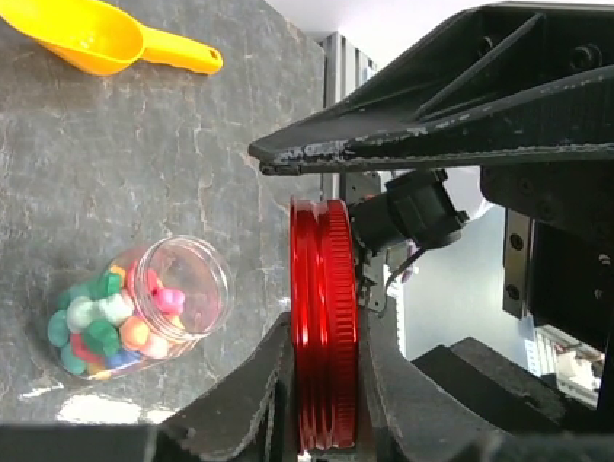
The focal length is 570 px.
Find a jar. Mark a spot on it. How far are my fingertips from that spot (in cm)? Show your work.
Where the fingertips would meet: at (328, 320), depth ≈ 14.9 cm
Jar: at (143, 312), depth ≈ 34.0 cm
Ahead = object depth - fingertip depth = 34.0 - 14.9 = 19.1 cm
Right of the fingertips ≈ -11.3 cm
Down from the fingertips ≈ 2.0 cm
Distance = √(ahead² + right² + down²) = √(19.1² + (-11.3)² + 2.0²) = 22.3 cm
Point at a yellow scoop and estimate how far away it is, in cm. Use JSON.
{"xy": [95, 35], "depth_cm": 47.0}
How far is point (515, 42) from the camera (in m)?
0.141
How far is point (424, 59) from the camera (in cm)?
15.4
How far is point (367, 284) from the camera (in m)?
0.658
